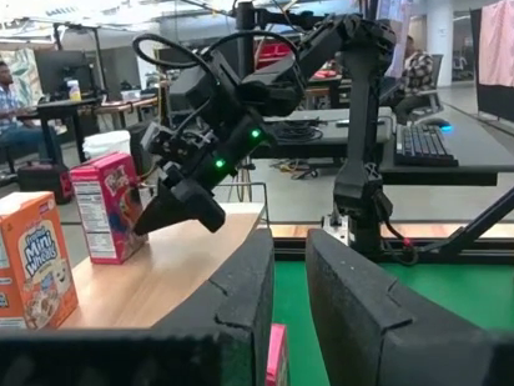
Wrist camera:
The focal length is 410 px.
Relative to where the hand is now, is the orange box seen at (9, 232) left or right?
Left.
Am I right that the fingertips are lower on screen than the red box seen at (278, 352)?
No.
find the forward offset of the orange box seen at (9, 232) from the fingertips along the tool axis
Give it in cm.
18.8 centimetres.
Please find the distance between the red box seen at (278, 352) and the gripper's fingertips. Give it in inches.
11.1 inches.
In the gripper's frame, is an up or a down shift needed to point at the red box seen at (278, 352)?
Down.
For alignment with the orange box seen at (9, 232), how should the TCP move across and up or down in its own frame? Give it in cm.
20.6 centimetres to the left and 9.7 centimetres down.
